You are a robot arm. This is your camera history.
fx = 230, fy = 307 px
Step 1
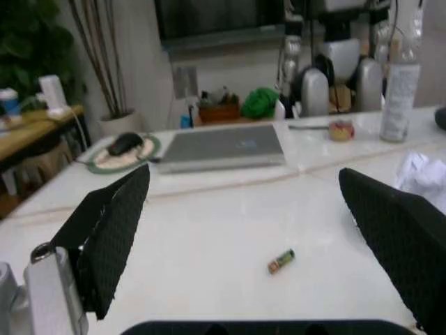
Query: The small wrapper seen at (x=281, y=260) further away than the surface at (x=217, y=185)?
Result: No
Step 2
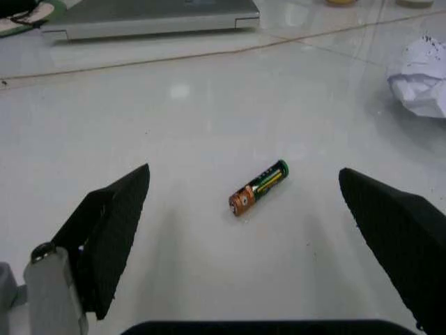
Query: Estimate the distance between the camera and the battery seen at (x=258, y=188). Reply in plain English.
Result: The depth at the battery seen at (x=258, y=188) is 13.3 cm.
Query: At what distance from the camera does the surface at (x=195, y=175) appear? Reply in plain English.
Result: The depth at the surface at (x=195, y=175) is 15.5 cm.
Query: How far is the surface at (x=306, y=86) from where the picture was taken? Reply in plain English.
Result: Relative to the camera, the surface at (x=306, y=86) sits at a depth of 22.2 cm.
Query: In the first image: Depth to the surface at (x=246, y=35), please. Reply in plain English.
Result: In camera coordinates, the surface at (x=246, y=35) has a depth of 200.2 cm.
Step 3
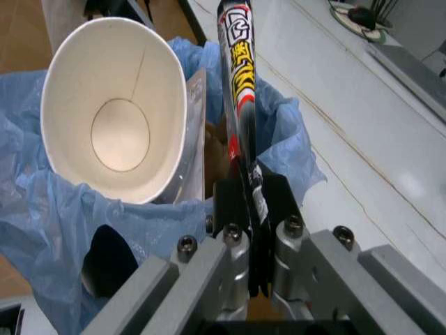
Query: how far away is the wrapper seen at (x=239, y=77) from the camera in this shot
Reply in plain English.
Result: Seen from the camera, the wrapper seen at (x=239, y=77) lies at a depth of 13.5 cm.
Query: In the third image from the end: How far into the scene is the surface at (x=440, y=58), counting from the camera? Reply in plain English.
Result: The depth at the surface at (x=440, y=58) is 148.3 cm.
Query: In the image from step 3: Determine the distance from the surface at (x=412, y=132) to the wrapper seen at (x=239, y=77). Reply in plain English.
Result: A straight line from the surface at (x=412, y=132) to the wrapper seen at (x=239, y=77) would be 54.0 cm long.
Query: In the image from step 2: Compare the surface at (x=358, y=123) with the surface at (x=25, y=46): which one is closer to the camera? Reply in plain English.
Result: Comparing how far the surface at (x=358, y=123) and the surface at (x=25, y=46) are from the camera, the nearer is the surface at (x=358, y=123).
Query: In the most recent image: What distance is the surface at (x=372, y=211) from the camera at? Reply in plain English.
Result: The distance between the lens and the surface at (x=372, y=211) is 33.8 cm.
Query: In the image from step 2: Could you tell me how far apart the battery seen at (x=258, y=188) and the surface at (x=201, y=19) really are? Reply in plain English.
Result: The distance separating the battery seen at (x=258, y=188) and the surface at (x=201, y=19) is roughly 24.4 cm.
